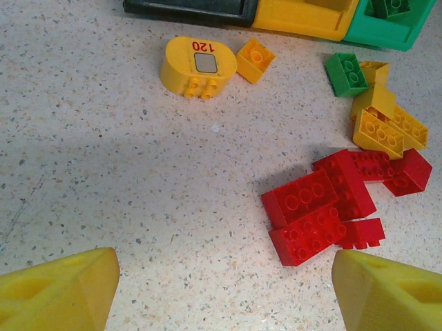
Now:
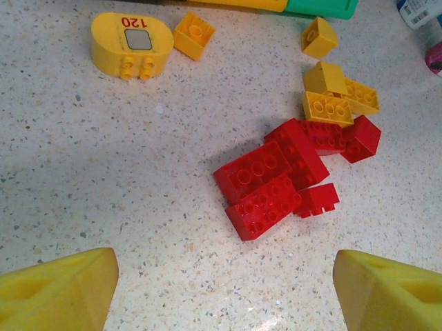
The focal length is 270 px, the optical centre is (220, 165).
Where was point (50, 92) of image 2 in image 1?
[122, 105]
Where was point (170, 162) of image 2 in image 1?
[222, 180]
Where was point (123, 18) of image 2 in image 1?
[194, 43]
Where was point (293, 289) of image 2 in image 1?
[329, 321]
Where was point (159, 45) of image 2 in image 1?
[223, 69]
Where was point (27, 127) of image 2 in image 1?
[100, 136]
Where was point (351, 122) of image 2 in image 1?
[401, 155]
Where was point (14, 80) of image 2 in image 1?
[94, 92]
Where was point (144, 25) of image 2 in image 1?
[212, 50]
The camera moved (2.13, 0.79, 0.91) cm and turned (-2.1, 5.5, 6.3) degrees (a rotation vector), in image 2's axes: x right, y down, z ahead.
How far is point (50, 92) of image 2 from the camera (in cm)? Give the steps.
In image 1: (122, 105)
Lens distortion: small
With the camera's turn undone = (122, 105) rotated by (2.1, -5.5, -6.3) degrees = (84, 105)
Shift in x = 84 − 50 = 34 px
Pixels from centre = 84 − 220 = -136 px
Depth = (focal length × move right − pixels from centre × move ahead) ÷ shift = (270 × 2.13 − (-136) × 0.91) ÷ 34 = (575.1 − (-123.76)) ÷ 34 = 698.86 ÷ 34 = 20.6 cm
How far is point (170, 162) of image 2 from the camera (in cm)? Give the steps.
In image 1: (222, 180)
Lens distortion: small
With the camera's turn undone = (222, 180) rotated by (2.1, -5.5, -6.3) degrees = (197, 171)
Shift in x = 197 − 170 = 27 px
Pixels from centre = 197 − 220 = -23 px
Depth = (focal length × move right − pixels from centre × move ahead) ÷ shift = (270 × 2.13 − (-23) × 0.91) ÷ 27 = (575.1 − (-20.93)) ÷ 27 = 596.03 ÷ 27 = 22.1 cm
